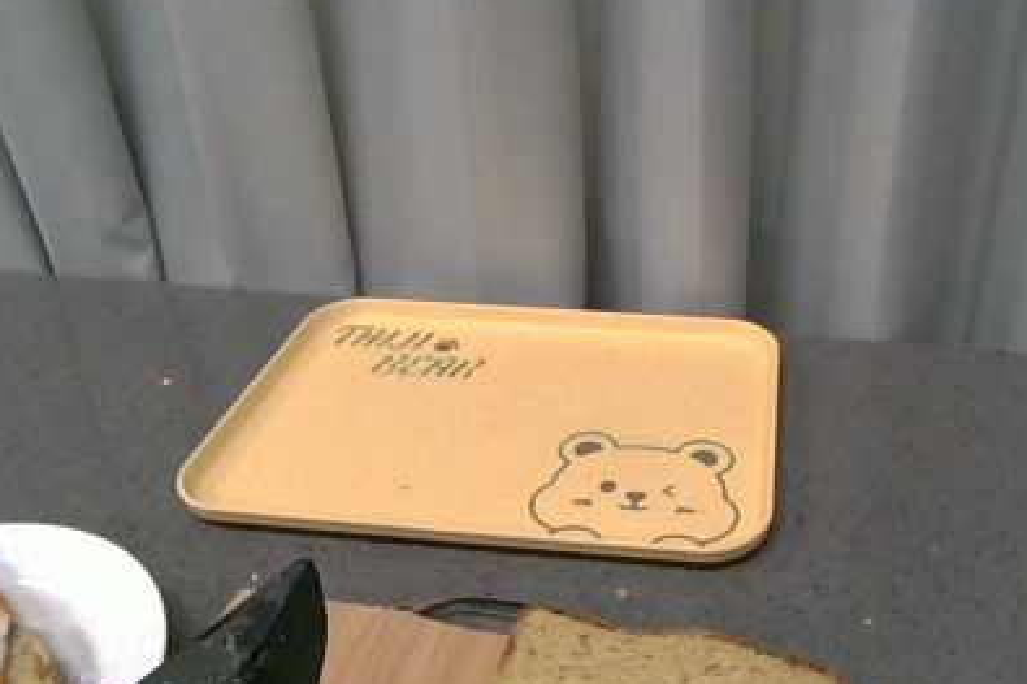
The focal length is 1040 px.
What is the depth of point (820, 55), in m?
0.63
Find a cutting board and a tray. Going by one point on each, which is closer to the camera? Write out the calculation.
Cutting board: pixel (409, 680), depth ≈ 40.6 cm
Tray: pixel (581, 433), depth ≈ 59.1 cm
Compare the depths: 40.6 < 59.1
Closer: cutting board
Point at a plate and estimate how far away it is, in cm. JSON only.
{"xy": [74, 583], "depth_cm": 45.3}
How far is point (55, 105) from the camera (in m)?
0.67
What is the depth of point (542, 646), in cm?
42.4
